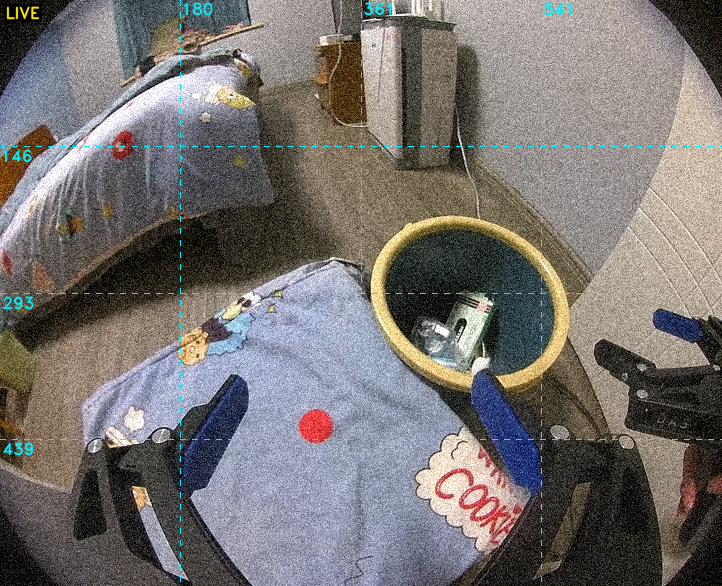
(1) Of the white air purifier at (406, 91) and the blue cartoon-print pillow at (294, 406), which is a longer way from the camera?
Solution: The white air purifier
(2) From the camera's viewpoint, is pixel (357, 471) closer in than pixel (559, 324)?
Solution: Yes
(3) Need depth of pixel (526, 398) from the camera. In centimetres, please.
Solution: 46.8 cm
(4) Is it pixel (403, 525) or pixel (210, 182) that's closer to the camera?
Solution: Pixel (403, 525)
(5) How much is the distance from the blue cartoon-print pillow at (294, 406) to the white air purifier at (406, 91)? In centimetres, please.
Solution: 94.3 cm
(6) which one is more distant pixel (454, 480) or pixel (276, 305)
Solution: Pixel (276, 305)
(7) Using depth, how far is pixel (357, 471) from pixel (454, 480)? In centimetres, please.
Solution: 9.6 cm
